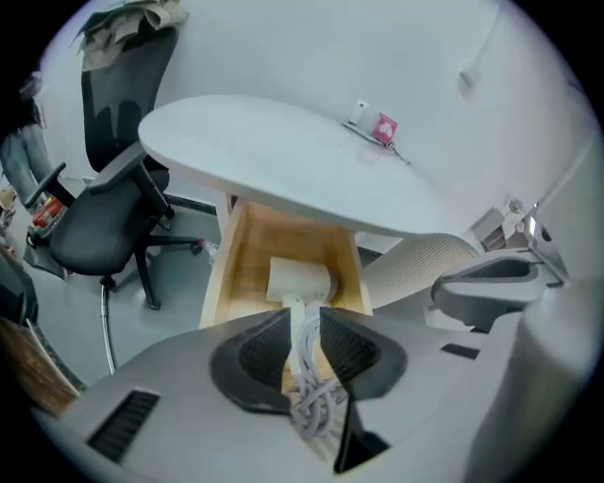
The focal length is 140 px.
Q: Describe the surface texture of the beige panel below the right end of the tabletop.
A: It has a ribbed texture with many fine parallel lines.
Q: Is the spot located at 415,260 farther from the camera than the point at 215,299, or is it the other way around?
A: the spot located at 415,260
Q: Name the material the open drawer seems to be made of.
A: Light-coloured wood
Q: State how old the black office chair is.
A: I can't tell the chair's age from this photo.
Q: Roughly how much farther back than the open wooden drawer located at 246,274 is the point at 318,248 in millimetres?
A: 76 millimeters
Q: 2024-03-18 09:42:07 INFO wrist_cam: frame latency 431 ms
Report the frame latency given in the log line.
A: The logged frame latency is 431 ms.
Q: Need depth of the white table located at 282,152 from the camera. (in millimetres)
A: 90 millimeters
Q: What distance is there between the spot located at 415,260 and the cream hair dryer located at 300,278 in millimetres?
A: 601 millimeters
